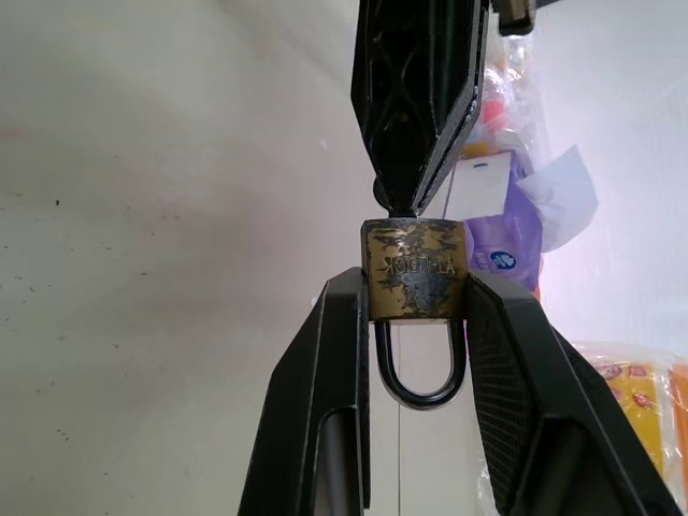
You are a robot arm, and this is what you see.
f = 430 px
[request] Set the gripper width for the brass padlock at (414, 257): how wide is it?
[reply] roughly 2.3 cm
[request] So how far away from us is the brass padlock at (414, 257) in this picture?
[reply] roughly 9.7 cm
